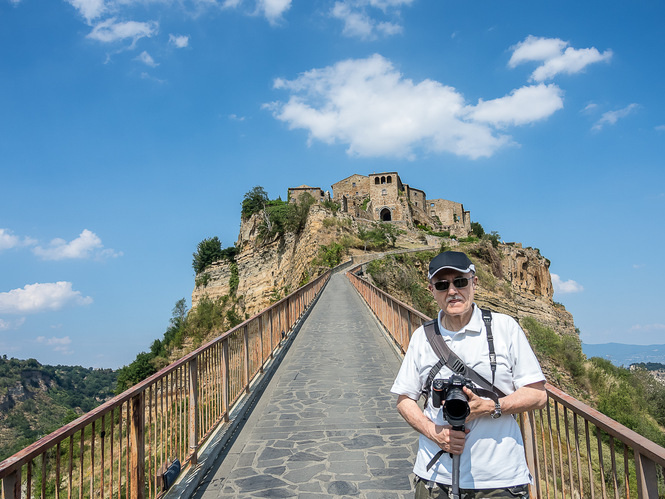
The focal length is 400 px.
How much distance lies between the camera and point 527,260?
208 ft

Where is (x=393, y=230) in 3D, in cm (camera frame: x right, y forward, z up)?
(839, 5481, 254)

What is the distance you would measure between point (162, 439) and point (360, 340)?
27.4ft

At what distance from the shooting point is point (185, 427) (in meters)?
4.69

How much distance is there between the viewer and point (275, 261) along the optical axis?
176 ft

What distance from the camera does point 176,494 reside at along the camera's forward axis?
389 cm

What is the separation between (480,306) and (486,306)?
0.70 meters

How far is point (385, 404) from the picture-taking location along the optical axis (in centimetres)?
664

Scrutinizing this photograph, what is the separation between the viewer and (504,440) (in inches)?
86.7

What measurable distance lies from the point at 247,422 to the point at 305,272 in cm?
3535

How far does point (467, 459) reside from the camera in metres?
2.18

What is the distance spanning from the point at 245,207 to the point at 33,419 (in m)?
63.5

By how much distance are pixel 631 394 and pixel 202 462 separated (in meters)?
26.9

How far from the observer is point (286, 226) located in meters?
52.6

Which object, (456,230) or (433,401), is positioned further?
(456,230)

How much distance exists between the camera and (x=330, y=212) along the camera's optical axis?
48.7 metres

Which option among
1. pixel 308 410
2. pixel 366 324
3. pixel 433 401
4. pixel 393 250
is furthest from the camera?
pixel 393 250

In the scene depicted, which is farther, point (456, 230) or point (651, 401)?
point (456, 230)

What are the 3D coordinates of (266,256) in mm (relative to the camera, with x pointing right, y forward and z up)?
(-9164, 55469, -919)

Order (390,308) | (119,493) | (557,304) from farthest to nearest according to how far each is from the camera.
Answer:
(557,304) > (390,308) > (119,493)

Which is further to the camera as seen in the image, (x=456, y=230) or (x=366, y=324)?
(x=456, y=230)

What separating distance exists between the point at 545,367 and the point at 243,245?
46.9 m

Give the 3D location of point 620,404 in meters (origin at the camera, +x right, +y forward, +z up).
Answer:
(14.89, 20.75, -8.03)
